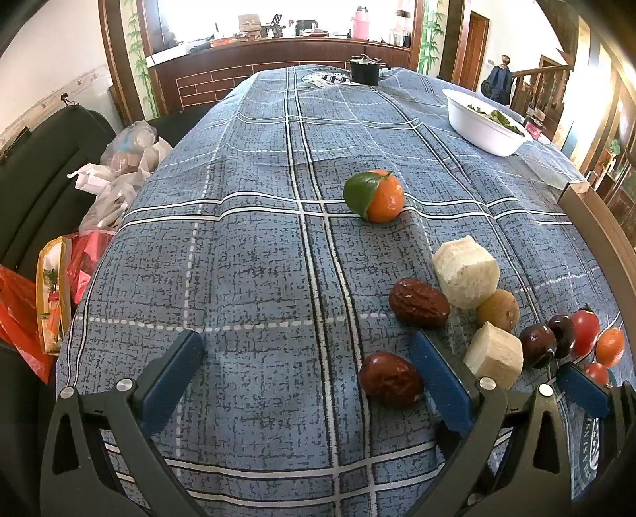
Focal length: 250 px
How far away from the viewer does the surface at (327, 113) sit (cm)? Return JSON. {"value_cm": 26.6}
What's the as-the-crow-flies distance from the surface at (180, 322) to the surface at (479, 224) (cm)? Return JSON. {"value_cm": 21.5}
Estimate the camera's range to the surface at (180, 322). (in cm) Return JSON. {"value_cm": 11.0}
